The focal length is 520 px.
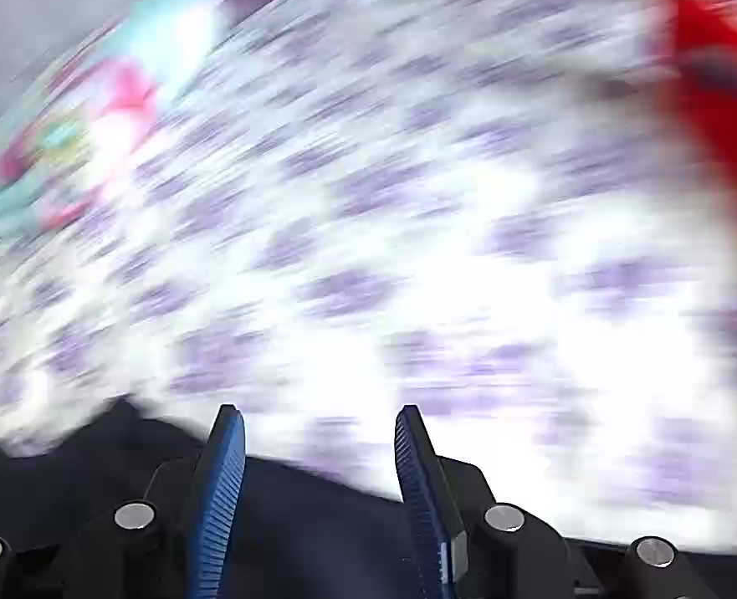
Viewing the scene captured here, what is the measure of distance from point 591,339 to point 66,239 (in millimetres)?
499

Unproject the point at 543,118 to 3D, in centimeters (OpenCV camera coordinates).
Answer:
(13.1, -13.2, 35.0)

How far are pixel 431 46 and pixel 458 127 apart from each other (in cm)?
15.4

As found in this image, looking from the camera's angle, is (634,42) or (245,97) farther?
(245,97)

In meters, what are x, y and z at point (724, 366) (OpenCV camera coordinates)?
(0.167, 0.031, 0.198)

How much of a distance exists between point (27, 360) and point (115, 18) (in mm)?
568

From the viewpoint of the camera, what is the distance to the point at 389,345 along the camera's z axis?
0.271 metres

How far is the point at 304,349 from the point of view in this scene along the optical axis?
291mm

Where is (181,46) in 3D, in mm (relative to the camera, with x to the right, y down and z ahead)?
(-246, -342, 601)

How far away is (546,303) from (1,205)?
606 millimetres

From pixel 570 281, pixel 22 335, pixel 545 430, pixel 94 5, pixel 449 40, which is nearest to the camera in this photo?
pixel 545 430

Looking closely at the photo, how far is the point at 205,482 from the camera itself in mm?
87

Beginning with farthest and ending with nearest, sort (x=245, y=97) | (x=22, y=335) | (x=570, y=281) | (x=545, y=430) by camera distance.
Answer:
(x=245, y=97) > (x=22, y=335) > (x=570, y=281) > (x=545, y=430)

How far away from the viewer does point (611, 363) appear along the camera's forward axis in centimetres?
22.4

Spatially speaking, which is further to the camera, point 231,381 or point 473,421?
point 231,381

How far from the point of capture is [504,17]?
44.0 centimetres

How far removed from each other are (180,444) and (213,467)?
201 mm

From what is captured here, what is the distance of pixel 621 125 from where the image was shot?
0.316 m

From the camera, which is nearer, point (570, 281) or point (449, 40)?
point (570, 281)

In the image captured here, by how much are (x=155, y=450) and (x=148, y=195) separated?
313mm

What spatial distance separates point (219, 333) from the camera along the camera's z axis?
328mm

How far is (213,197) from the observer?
0.441 metres

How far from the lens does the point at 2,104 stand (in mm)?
810
